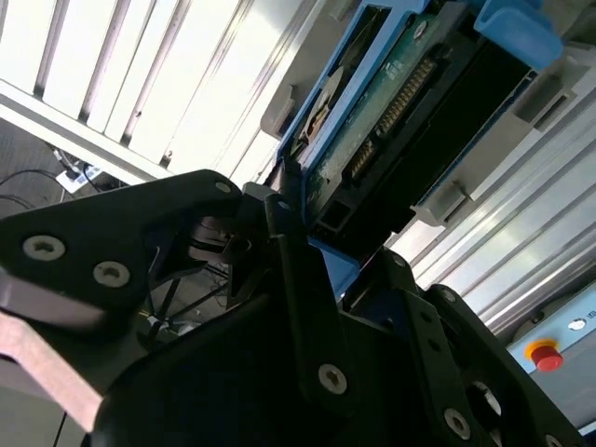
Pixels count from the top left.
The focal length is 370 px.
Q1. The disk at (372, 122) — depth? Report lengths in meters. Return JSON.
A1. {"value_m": 0.115}

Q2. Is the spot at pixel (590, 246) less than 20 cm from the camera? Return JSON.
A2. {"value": false}

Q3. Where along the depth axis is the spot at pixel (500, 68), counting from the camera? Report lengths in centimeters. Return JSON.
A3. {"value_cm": 9.6}

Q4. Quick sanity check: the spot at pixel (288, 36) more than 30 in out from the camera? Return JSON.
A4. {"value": false}

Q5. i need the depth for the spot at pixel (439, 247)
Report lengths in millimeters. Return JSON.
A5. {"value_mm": 400}

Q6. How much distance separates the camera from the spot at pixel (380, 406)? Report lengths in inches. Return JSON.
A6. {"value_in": 2.8}

